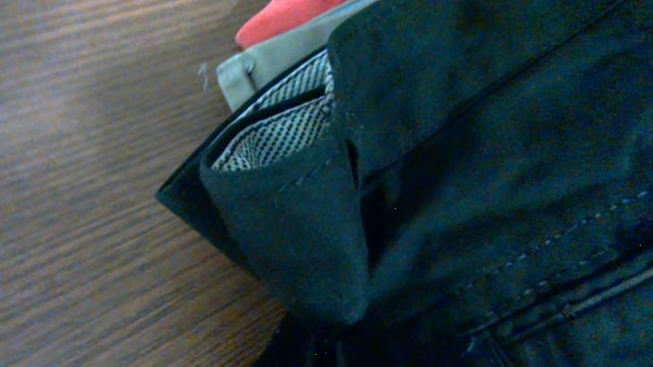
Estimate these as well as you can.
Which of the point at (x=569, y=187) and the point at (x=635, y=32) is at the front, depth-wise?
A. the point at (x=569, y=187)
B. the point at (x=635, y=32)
A
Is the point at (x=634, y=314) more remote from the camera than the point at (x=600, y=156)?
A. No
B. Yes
A
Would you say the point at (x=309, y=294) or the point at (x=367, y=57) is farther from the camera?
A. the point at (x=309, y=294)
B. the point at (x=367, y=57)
B
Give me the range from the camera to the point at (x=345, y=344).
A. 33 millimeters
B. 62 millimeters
B
